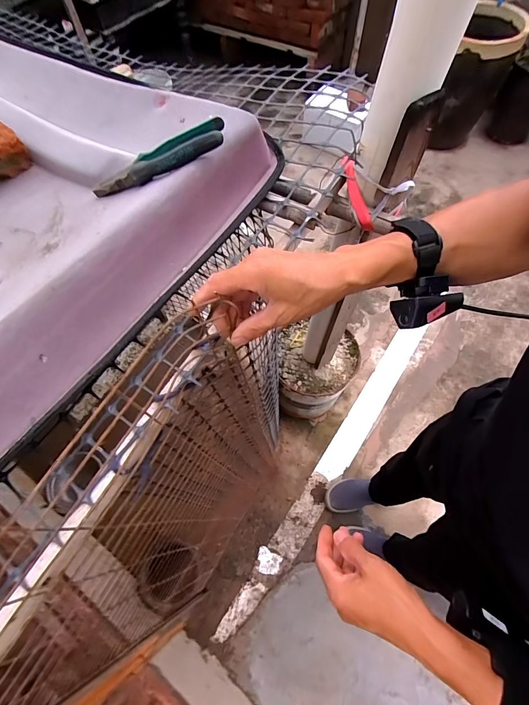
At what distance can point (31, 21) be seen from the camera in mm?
904

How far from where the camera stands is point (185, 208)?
39.5cm

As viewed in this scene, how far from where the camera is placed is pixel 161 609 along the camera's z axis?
101.9 cm

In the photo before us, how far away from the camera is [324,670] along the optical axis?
0.966 m

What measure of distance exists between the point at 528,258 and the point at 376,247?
0.152 meters

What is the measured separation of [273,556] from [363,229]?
3.575 feet

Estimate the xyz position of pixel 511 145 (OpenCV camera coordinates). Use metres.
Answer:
(1.500, -1.258, 2.054)

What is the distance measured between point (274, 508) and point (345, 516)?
0.253 m

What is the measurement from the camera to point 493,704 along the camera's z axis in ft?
0.841

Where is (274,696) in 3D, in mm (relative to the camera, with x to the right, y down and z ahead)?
(28, 992, 974)

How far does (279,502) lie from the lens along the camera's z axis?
1209 millimetres

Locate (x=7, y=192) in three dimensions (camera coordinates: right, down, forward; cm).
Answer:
(-40.3, -25.0, 52.8)

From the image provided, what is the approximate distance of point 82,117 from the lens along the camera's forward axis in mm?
586

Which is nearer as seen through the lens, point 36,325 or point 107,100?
point 36,325

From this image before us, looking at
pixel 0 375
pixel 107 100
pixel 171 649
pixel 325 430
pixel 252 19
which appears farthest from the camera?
pixel 252 19

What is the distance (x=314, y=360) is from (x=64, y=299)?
81.9 cm

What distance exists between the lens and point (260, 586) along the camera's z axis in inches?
43.70

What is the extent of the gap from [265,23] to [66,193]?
239.7cm

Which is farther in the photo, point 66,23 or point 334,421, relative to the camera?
point 66,23

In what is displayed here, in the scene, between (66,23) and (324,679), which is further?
(66,23)

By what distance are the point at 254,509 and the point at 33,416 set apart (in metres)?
1.023

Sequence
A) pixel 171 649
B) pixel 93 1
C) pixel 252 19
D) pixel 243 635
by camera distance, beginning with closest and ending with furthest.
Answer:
pixel 171 649
pixel 243 635
pixel 93 1
pixel 252 19

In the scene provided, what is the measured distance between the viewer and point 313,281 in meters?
0.299
